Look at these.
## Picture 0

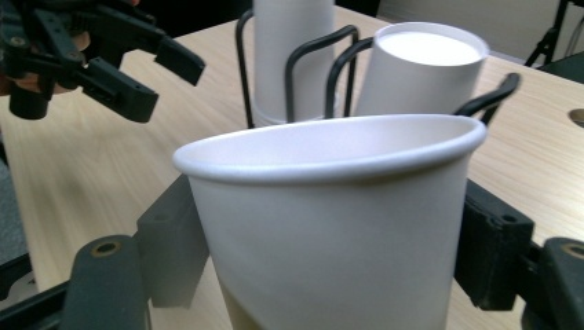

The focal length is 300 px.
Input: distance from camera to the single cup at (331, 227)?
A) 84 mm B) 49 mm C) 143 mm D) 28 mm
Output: B)
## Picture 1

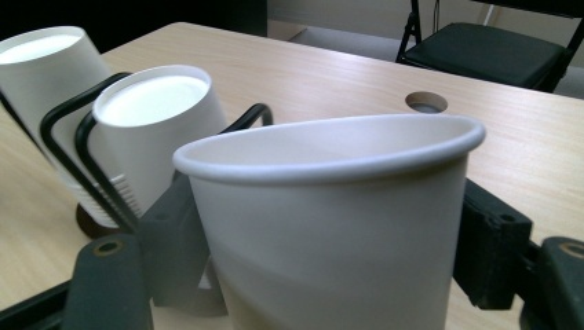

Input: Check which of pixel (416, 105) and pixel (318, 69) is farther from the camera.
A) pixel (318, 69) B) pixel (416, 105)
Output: A)
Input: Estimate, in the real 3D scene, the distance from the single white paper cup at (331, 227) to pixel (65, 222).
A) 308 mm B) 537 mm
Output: A)
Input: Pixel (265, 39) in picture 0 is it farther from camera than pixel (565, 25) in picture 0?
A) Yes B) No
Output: B)
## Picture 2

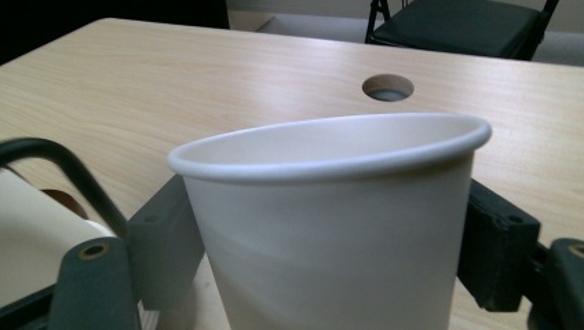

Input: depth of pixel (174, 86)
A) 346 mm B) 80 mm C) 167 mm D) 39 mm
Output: A)
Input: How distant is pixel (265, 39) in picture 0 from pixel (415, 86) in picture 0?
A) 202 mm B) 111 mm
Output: B)
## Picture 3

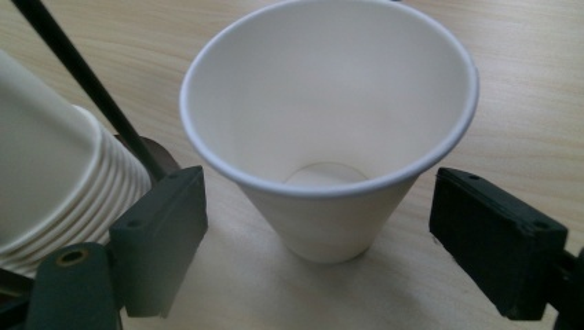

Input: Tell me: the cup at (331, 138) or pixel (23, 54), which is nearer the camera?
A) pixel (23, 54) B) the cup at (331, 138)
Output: B)
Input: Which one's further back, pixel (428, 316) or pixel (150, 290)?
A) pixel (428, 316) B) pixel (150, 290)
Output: A)
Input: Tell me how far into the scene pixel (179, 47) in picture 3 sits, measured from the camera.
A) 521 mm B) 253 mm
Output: B)
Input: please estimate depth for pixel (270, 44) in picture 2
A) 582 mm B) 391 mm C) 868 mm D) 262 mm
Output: B)
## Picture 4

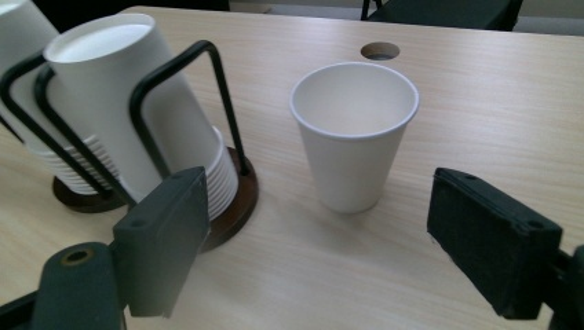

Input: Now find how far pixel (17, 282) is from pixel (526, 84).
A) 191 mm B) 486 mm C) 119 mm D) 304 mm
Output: B)
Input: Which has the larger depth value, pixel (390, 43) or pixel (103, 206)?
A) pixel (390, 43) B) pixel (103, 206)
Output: A)
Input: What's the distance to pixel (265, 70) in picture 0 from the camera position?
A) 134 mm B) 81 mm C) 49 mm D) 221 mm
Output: D)
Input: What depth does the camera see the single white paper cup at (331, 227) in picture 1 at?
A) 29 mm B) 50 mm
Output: B)
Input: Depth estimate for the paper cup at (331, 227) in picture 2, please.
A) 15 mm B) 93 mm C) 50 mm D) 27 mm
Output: C)
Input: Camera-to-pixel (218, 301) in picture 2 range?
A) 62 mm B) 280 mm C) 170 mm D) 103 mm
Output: C)
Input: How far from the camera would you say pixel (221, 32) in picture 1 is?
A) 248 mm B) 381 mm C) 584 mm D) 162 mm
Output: C)
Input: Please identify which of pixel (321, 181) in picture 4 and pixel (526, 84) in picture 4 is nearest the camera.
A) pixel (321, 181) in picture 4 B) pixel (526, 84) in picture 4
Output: A)
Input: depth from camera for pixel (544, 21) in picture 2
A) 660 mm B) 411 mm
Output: A)
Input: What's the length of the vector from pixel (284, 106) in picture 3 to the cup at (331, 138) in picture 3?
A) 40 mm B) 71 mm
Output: A)
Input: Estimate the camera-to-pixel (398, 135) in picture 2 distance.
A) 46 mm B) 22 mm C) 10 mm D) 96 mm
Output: D)
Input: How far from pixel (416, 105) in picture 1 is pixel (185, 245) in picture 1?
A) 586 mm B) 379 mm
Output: B)
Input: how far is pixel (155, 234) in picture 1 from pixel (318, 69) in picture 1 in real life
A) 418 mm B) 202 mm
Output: A)
